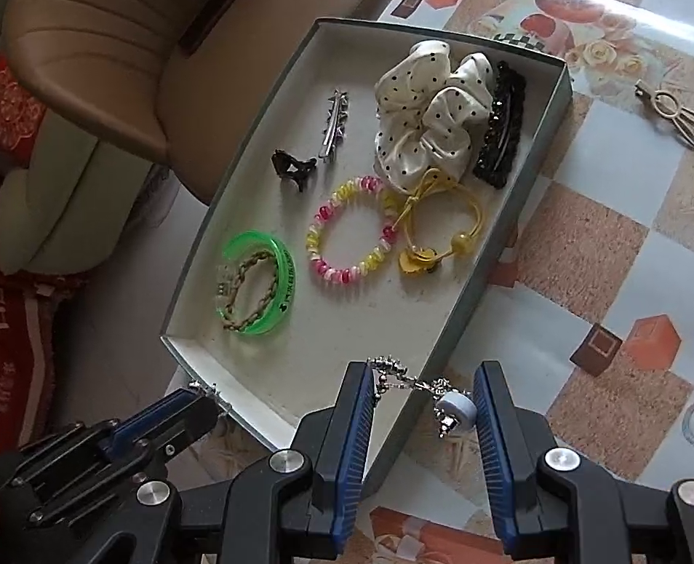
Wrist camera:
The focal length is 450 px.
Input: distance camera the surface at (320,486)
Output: 7.4 cm
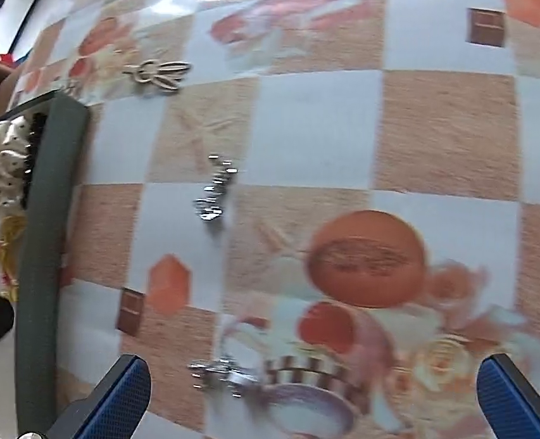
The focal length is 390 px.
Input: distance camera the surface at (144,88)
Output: 24.7 cm
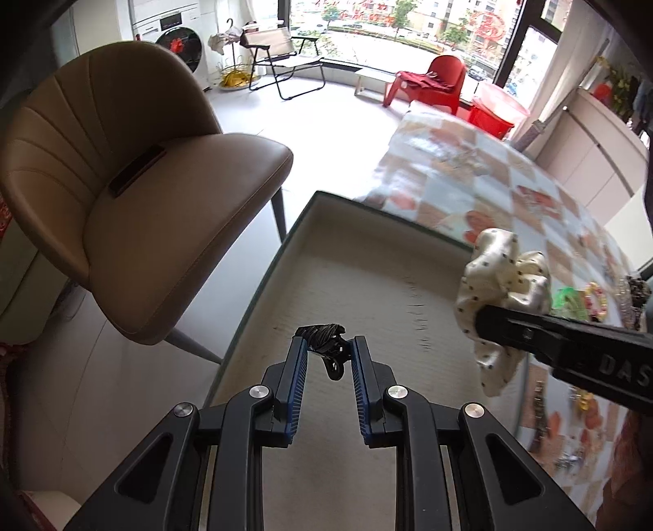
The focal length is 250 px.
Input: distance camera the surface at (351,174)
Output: 108.3 cm
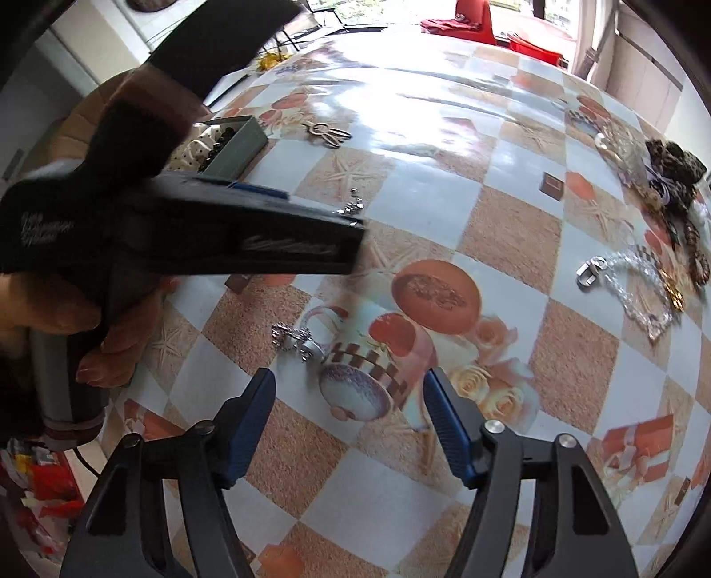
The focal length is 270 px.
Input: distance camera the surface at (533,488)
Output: 9.8 cm
